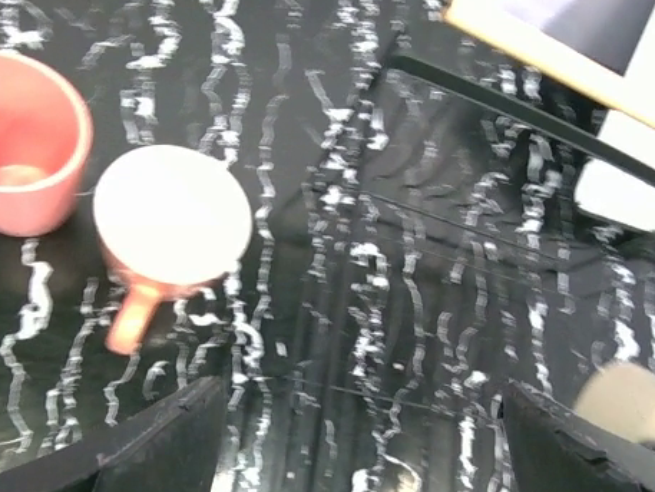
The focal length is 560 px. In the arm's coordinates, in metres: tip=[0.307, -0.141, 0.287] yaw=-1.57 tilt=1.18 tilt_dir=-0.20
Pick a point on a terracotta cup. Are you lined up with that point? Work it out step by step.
Terracotta cup: at (3, 131)
Where the gripper would land if lowered vertically: (188, 442)
Offset right in the picture ≈ -0.134 m
Offset up in the picture ≈ 0.175 m
Picture right, in the arm's axes = (cos(yaw), sin(yaw)) = (cos(-1.57), sin(-1.57)) = (0.001, -1.000)
Picture up, in the arm's axes = (-sin(yaw), cos(yaw)) = (1.000, 0.001)
Move = offset right * picture right + offset up * picture up = -0.134 * (0.001, -1.000) + 0.175 * (1.000, 0.001) = (0.175, 0.134) m
Goal = tip + move = (0.307, -0.141) + (0.175, 0.134) = (0.482, -0.007) m
Distance to move = sqrt(0.175^2 + 0.134^2) = 0.220 m
Lined up (within 0.02 m)? 0.220 >= 0.02, so no
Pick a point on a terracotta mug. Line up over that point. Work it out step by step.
Terracotta mug: at (172, 210)
Where the gripper would land if lowered vertically: (188, 442)
Offset right in the picture ≈ -0.038 m
Offset up in the picture ≈ 0.122 m
Picture right, in the arm's axes = (cos(yaw), sin(yaw)) = (cos(-1.57), sin(-1.57)) = (0.001, -1.000)
Picture up, in the arm's axes = (-sin(yaw), cos(yaw)) = (1.000, 0.001)
Move = offset right * picture right + offset up * picture up = -0.038 * (0.001, -1.000) + 0.122 * (1.000, 0.001) = (0.122, 0.038) m
Goal = tip + move = (0.307, -0.141) + (0.122, 0.038) = (0.429, -0.103) m
Distance to move = sqrt(0.122^2 + 0.038^2) = 0.128 m
Already lined up (within 0.02 m)? 0.128 >= 0.02, so no
